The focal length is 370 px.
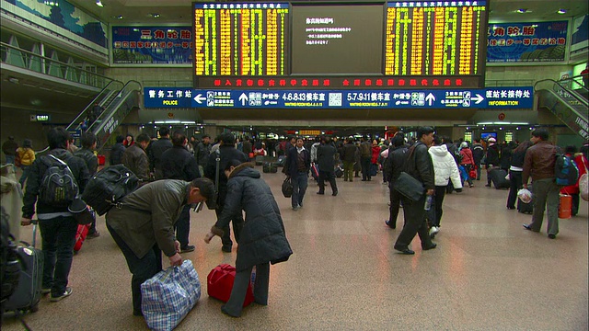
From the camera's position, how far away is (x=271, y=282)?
12.9 ft

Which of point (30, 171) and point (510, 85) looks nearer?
point (30, 171)

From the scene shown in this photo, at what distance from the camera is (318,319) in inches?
124

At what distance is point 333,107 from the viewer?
15.1 metres

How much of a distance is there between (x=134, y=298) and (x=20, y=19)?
1698 centimetres

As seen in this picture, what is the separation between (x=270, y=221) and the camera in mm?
3037

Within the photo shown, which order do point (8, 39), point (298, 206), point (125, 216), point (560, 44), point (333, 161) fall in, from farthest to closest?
point (560, 44) → point (8, 39) → point (333, 161) → point (298, 206) → point (125, 216)

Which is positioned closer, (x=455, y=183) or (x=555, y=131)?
(x=455, y=183)

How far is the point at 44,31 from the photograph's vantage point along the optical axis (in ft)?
54.4

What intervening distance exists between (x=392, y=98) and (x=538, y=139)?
9.11 metres

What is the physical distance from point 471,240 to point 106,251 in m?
5.21

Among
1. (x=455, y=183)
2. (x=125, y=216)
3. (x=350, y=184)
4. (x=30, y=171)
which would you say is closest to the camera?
(x=125, y=216)

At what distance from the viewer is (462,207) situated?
8.39m

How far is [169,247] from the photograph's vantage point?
2.83 meters

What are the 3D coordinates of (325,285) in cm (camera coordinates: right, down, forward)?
(32, 124, 385)

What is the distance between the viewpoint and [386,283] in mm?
3928

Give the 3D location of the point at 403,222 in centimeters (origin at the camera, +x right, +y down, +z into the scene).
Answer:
(200, 105, 680)

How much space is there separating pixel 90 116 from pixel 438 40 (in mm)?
14763

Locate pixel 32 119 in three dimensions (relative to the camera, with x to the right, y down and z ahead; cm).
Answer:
(-1255, -218, 1780)

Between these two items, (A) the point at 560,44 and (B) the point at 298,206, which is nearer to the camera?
(B) the point at 298,206

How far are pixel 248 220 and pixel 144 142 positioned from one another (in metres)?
3.87

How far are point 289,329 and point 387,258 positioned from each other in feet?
7.04

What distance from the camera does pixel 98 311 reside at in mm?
3250
